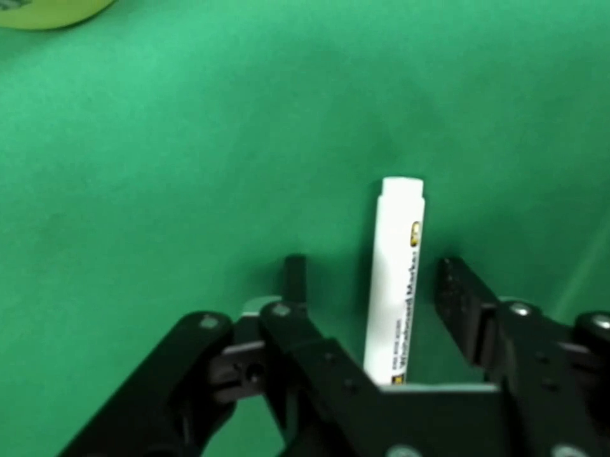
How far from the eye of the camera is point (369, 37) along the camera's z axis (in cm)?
14.6

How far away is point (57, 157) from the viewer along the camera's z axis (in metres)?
0.15

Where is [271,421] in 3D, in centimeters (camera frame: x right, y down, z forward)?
(-1.3, 7.5, 18.0)

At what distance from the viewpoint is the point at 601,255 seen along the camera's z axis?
0.17m

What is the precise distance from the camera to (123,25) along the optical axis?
0.14 meters

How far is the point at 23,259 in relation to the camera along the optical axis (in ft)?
0.52

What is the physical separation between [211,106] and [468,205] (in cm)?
9.2

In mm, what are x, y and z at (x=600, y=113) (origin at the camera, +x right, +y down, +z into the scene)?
(96, -37, 155)

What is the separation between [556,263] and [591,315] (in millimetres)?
48

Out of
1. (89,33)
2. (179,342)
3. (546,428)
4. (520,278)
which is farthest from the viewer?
(520,278)

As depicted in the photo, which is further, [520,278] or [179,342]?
[520,278]

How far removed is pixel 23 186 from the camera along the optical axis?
15.3 centimetres

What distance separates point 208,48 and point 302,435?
0.12 meters

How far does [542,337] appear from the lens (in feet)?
0.35

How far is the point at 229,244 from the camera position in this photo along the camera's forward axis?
161 millimetres

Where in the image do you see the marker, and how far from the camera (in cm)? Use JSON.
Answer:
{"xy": [395, 280], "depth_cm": 15.3}

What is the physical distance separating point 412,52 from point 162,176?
8.9cm

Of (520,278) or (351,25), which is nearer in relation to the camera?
(351,25)
